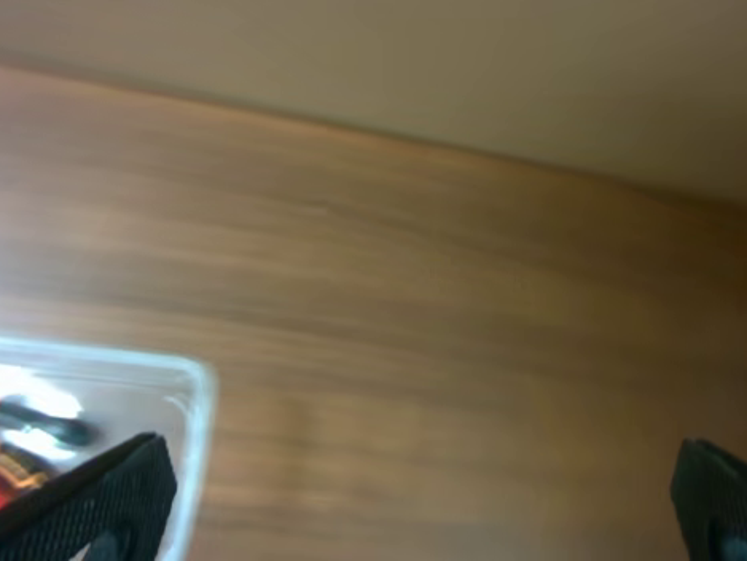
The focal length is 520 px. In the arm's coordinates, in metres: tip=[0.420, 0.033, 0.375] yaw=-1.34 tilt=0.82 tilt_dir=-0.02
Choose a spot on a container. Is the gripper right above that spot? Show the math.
Container: at (132, 392)
Where the gripper would land: (309, 464)
Offset right in the picture ≈ -0.150 m
Offset up in the picture ≈ 0.055 m
Picture right, in the arm's axes = (cos(yaw), sin(yaw)) = (cos(-1.34), sin(-1.34)) = (0.229, -0.973)
Picture up, in the arm's axes = (-sin(yaw), cos(yaw)) = (0.973, 0.229)
Move = offset right · picture right + offset up · picture up = -0.150 · (0.229, -0.973) + 0.055 · (0.973, 0.229) = (0.019, 0.159) m
Target = tip + move = (0.420, 0.033) + (0.019, 0.159) = (0.439, 0.192) m
Length of the move = √(0.019² + 0.159²) = 0.160 m
Lined up (within 0.02 m)? 0.160 ≥ 0.02, so no
